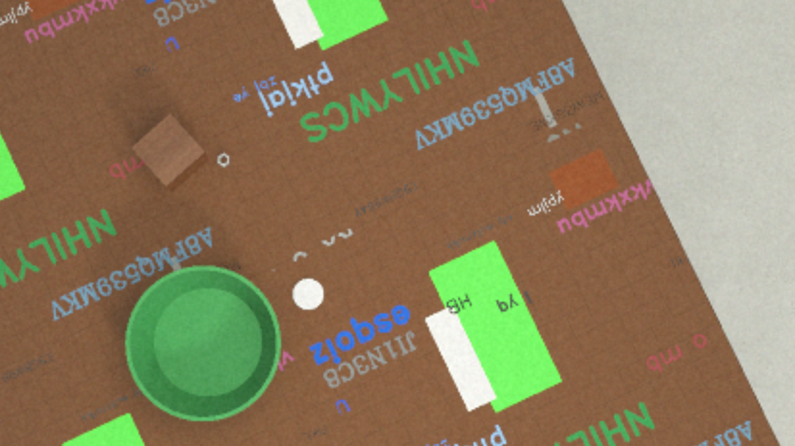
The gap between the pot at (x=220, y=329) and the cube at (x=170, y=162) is 0.07 m.
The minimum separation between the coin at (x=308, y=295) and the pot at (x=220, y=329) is 0.03 m.
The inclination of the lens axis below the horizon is 82°.
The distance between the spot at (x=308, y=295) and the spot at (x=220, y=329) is 0.08 m.
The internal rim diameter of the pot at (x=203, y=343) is 0.12 m.
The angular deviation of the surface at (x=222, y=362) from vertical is 90°.
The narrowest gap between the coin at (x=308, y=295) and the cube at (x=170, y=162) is 0.13 m.
